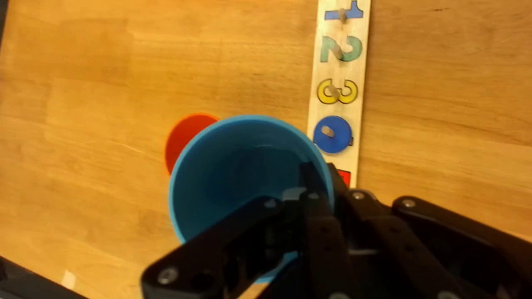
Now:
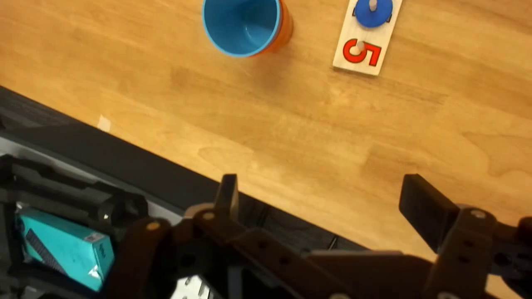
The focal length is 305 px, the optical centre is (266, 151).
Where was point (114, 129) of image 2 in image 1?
[79, 286]
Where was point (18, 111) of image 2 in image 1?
hidden
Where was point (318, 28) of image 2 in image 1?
hidden
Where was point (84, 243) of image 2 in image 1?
out of view
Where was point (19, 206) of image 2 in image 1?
out of view
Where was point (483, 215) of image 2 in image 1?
on the gripper
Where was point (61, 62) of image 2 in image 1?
[34, 215]
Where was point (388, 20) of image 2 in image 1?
[351, 144]
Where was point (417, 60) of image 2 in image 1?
[394, 181]
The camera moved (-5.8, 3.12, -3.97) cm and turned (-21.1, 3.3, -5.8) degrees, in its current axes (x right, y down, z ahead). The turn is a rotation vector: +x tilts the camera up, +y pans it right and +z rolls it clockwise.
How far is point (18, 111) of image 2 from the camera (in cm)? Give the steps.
Match in image 1: hidden, so can't triangulate
Depth by eye ≈ 159.7 cm
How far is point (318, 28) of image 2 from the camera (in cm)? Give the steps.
Match in image 1: hidden, so can't triangulate
Depth by eye ≈ 36.4 cm
